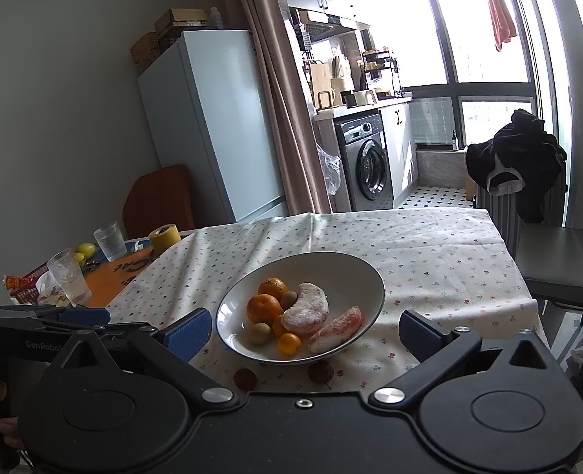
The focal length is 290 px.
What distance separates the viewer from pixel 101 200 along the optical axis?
125.3 cm

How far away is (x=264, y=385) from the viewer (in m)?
0.282

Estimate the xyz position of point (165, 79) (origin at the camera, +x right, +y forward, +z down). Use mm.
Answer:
(-585, 1110, -718)

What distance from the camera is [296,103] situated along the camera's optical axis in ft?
4.419

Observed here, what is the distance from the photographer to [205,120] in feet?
3.543

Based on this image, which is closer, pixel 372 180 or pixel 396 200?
pixel 372 180

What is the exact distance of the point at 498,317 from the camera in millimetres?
253

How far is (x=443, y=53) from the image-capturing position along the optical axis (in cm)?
203.8

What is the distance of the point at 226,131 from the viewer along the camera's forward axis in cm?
116.3

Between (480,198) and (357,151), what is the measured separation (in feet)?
3.056

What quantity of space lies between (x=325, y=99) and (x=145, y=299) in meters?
1.694

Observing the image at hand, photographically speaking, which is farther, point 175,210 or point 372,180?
point 372,180

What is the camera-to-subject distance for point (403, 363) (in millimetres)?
262

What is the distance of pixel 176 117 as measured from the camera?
3.876 ft

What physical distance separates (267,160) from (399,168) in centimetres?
146.8

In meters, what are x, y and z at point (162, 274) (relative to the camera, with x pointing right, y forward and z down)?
(-0.278, 0.584, 0.079)

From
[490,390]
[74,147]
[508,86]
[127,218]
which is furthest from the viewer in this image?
[508,86]

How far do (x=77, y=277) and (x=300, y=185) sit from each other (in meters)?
1.107

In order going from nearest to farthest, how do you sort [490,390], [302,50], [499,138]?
[490,390] < [499,138] < [302,50]

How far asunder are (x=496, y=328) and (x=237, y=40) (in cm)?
140.5

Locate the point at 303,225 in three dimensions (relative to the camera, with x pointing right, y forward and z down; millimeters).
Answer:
(26, 645, -26)

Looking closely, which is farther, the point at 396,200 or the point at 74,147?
the point at 396,200

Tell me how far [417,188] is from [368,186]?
1.003 m
